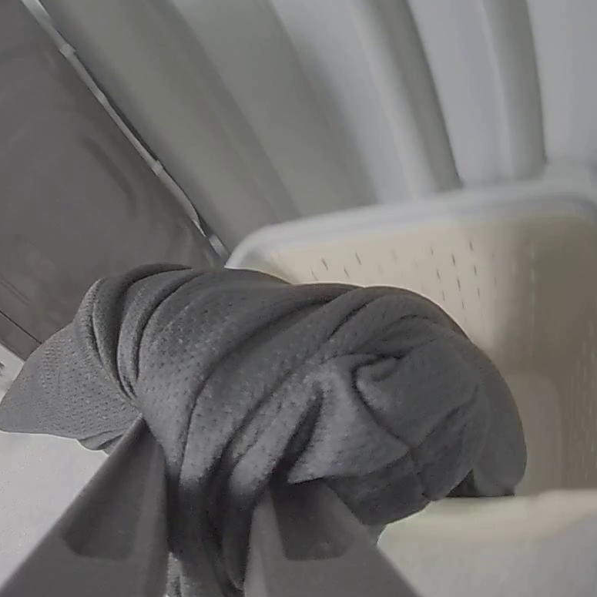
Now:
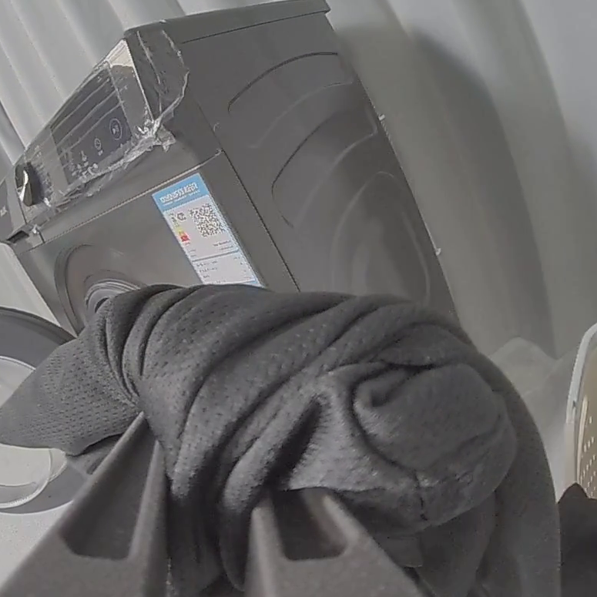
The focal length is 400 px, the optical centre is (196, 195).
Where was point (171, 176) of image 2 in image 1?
out of view
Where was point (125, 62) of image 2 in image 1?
out of view
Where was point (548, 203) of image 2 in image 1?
[268, 105]
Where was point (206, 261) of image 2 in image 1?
out of view
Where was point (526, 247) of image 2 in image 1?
[259, 147]
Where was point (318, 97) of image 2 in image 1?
out of view
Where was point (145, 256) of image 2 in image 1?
out of view
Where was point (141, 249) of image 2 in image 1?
out of view
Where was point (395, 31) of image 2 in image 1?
out of view
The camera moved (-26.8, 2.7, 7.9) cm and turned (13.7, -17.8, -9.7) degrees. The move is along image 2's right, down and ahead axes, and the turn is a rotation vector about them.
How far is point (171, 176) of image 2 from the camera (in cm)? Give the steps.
Same point in image 1: out of view, so can't triangulate
Depth ≈ 34.4 cm
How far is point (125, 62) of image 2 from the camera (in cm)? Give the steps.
Same point in image 1: out of view, so can't triangulate
Depth ≈ 31.9 cm
